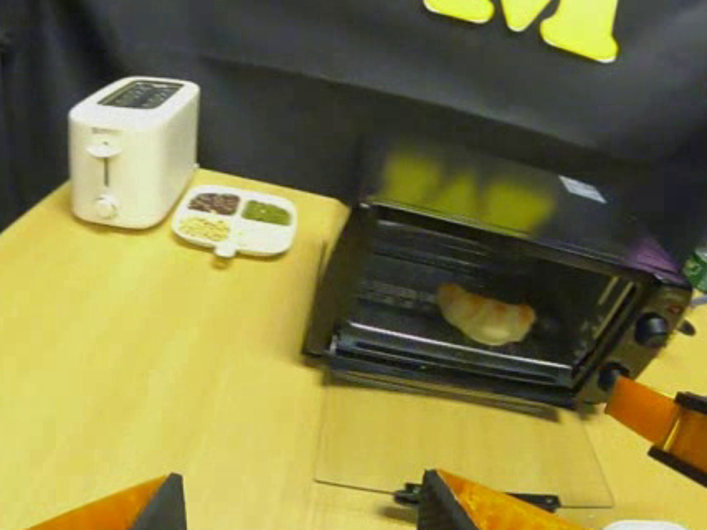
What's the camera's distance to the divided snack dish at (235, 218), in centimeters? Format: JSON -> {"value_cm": 62.4}
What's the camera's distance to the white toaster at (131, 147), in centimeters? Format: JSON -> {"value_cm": 50.7}
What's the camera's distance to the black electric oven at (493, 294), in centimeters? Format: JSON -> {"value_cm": 51.5}
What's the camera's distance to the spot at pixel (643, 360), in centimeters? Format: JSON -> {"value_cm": 42.6}
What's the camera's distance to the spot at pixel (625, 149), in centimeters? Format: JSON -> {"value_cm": 80.2}
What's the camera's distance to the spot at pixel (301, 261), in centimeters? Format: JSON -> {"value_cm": 60.7}
